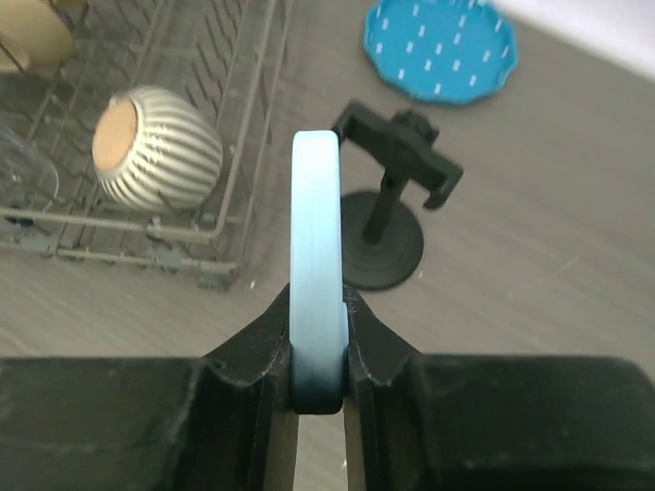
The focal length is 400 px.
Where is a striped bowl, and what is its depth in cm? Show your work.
Location: (158, 152)
Edge pixels: (130, 207), (183, 100)
Apparent size = √((183 − 130)² + (207 − 100)²) = 119 px
True size ≈ 9.7 cm
Depth = focal length × true size / apparent size = 400 × 9.7 / 119 = 32.6 cm
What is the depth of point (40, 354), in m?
0.369
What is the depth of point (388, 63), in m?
0.501
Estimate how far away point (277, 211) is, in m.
0.434
